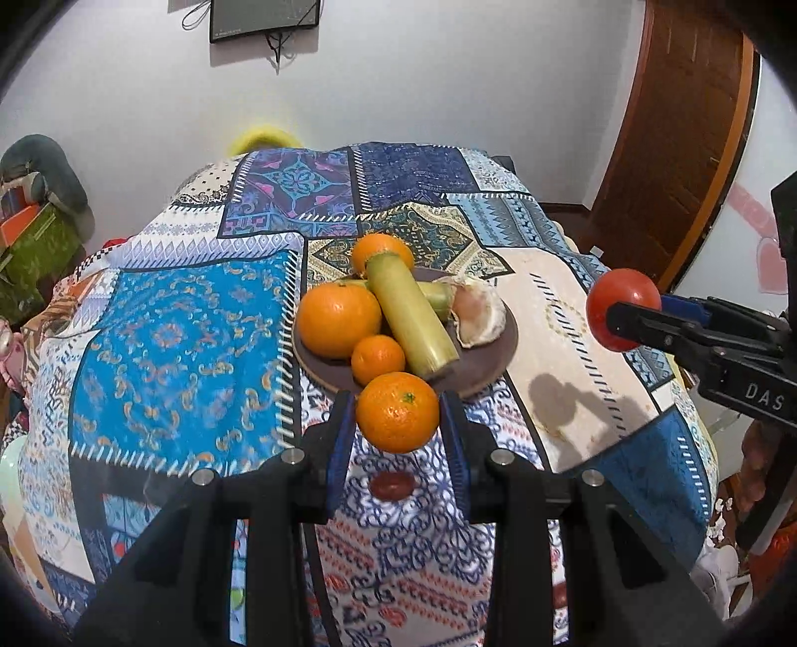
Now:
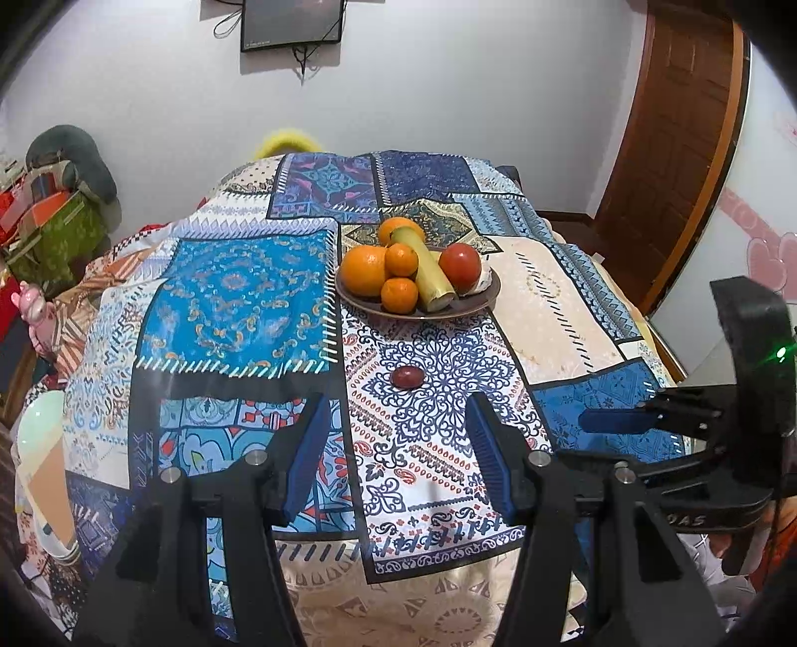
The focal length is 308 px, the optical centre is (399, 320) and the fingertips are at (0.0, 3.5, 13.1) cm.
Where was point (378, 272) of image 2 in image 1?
[347, 326]
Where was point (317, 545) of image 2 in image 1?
out of view
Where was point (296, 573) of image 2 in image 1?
out of view
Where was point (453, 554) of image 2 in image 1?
out of view
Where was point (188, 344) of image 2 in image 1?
[118, 428]
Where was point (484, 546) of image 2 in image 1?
out of view
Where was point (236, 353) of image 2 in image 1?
[173, 441]
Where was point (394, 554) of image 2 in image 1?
out of view
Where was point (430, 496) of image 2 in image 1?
[425, 638]
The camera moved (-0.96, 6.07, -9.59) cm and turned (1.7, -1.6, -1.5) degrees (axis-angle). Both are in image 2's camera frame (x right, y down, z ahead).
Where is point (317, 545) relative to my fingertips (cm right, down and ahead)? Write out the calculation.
Match in image 1: out of view, so can't triangulate
Depth by eye ≈ 15.9 cm
Right of the camera ≈ -5.5 cm
Down from the camera ≈ 15.0 cm
Offset = (right, down, depth) - fingertips = (-5.5, 15.0, 15.9) - (0.0, 3.5, 13.1) = (-5.5, 11.5, 2.8) cm
Would the fingertips close on that exact spot? no
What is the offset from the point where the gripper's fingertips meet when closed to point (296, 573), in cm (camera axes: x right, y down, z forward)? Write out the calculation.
Match in image 1: out of view, so can't triangulate
Depth by eye ≈ 14.1 cm
Right of the camera ≈ -6.8 cm
Down from the camera ≈ 16.5 cm
Offset = (right, down, depth) - fingertips = (-6.8, 16.5, 14.1) - (0.0, 3.5, 13.1) = (-6.8, 13.0, 1.0) cm
Would the fingertips close on that exact spot? no
